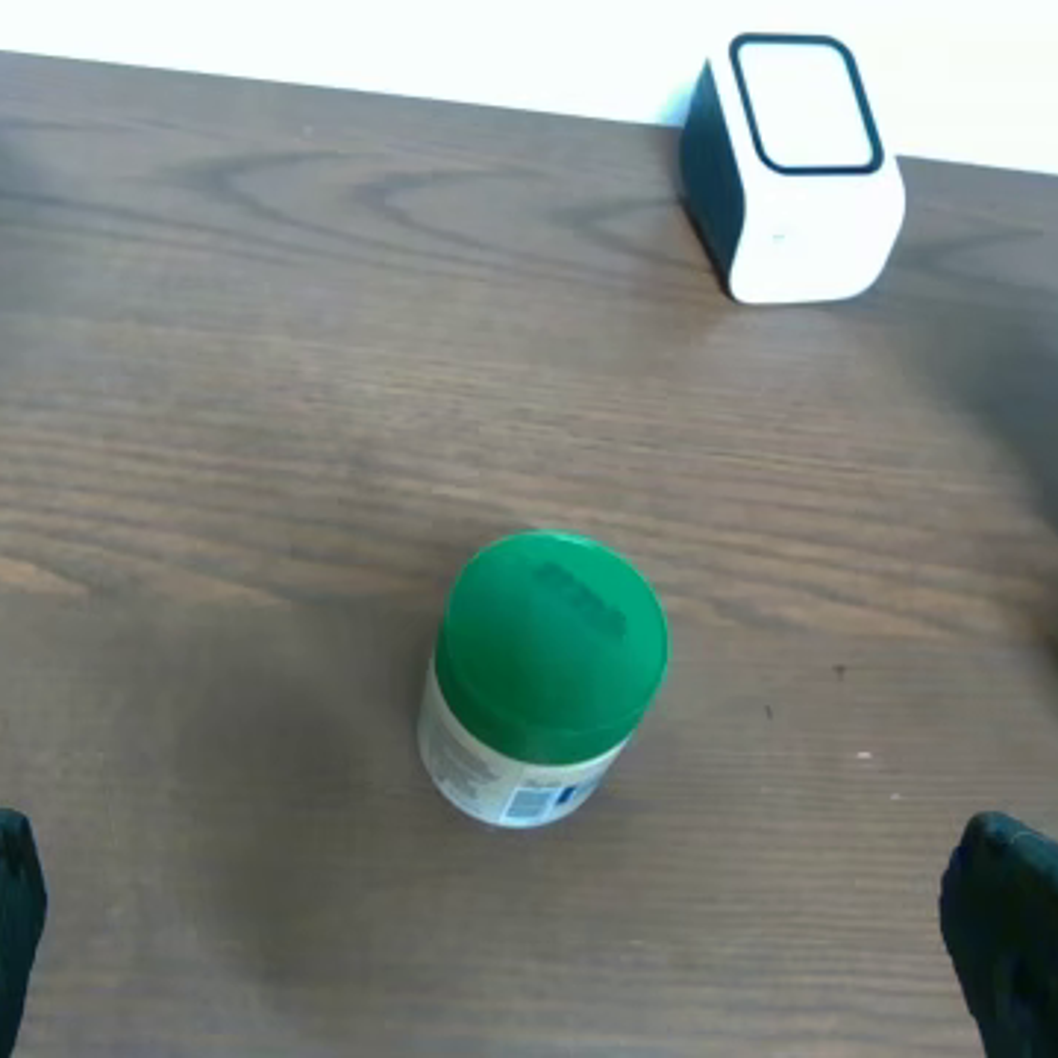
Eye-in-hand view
A grasp on the green-lidded jar requires a jaw opening of about 60mm.
The green-lidded jar sits 265mm from the camera.
